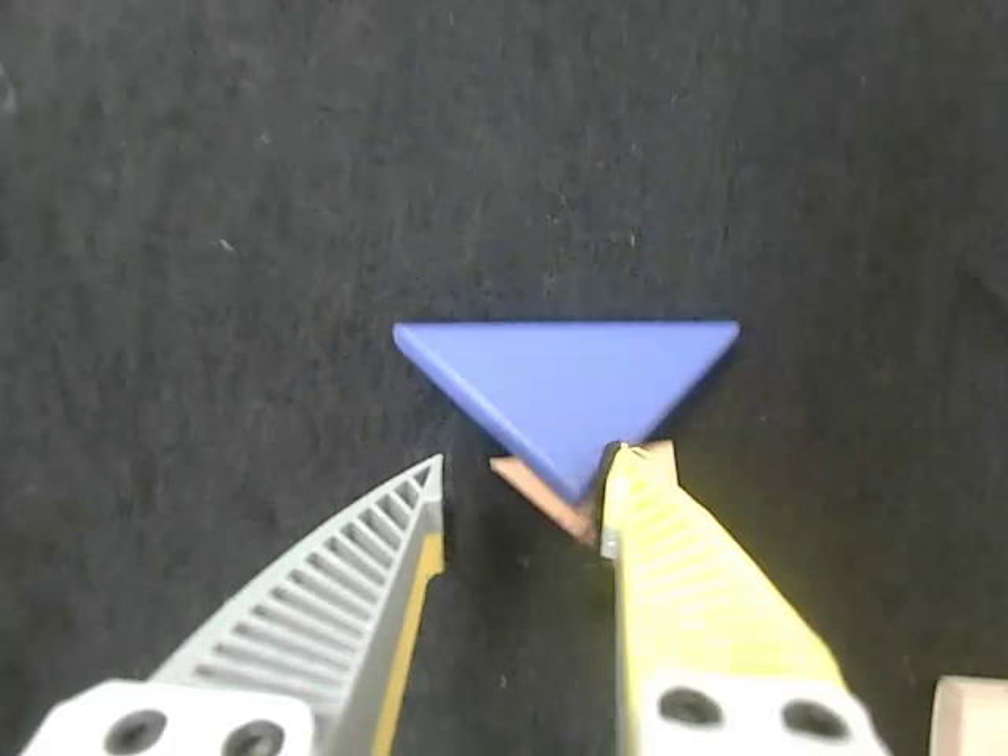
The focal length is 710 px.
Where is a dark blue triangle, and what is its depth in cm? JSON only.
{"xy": [567, 380], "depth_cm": 13.3}
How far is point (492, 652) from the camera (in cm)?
13.8
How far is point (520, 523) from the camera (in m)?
0.139
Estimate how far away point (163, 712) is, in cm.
7.2
